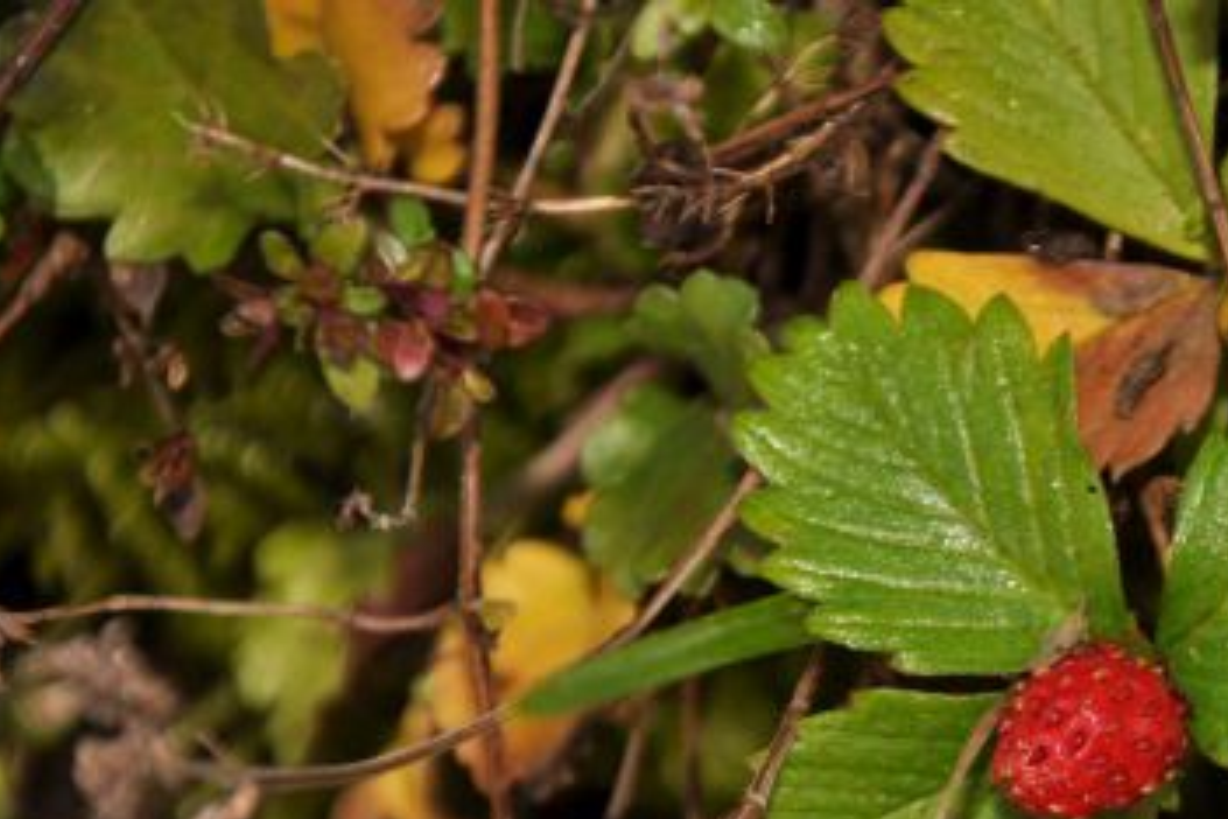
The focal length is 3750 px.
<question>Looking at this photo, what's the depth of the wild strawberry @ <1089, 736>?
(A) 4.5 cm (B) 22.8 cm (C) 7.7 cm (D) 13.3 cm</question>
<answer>(B) 22.8 cm</answer>
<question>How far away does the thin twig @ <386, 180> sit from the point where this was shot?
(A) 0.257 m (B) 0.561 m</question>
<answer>(A) 0.257 m</answer>
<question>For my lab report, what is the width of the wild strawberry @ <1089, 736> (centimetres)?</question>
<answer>1.2 cm</answer>
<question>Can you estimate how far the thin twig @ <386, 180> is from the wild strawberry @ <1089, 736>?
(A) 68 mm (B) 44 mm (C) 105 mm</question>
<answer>(A) 68 mm</answer>
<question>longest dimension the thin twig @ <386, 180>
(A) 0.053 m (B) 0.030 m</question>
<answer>(B) 0.030 m</answer>
